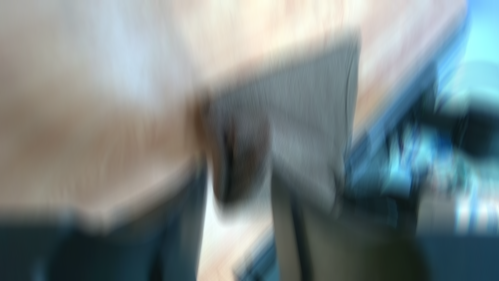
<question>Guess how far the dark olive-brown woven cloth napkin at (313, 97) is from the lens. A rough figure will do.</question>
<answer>10 inches</answer>
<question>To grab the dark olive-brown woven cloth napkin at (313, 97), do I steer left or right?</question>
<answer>right</answer>
